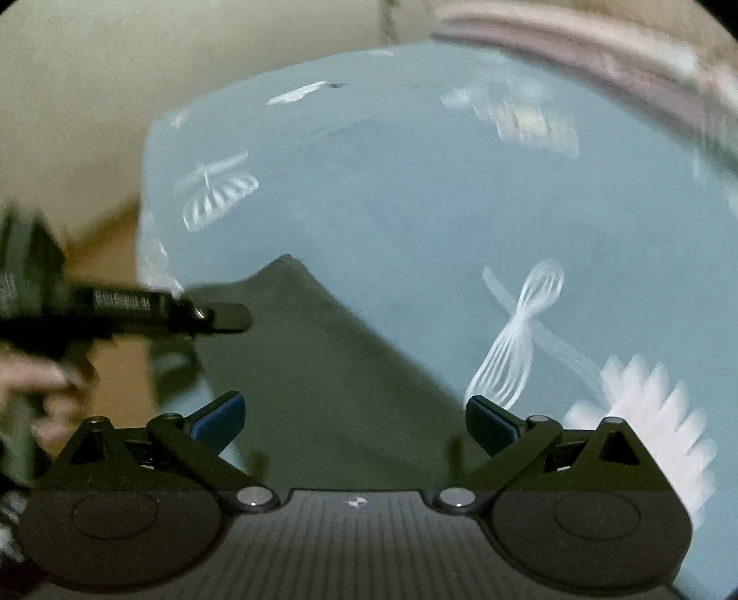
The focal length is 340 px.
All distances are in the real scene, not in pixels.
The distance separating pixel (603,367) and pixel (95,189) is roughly 168 centimeters.
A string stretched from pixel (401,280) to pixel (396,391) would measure 9 centimeters.
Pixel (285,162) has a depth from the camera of 39 centimeters.
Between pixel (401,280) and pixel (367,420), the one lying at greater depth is pixel (401,280).
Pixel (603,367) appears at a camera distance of 18 centimeters.
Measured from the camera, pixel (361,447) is 18 centimeters away.
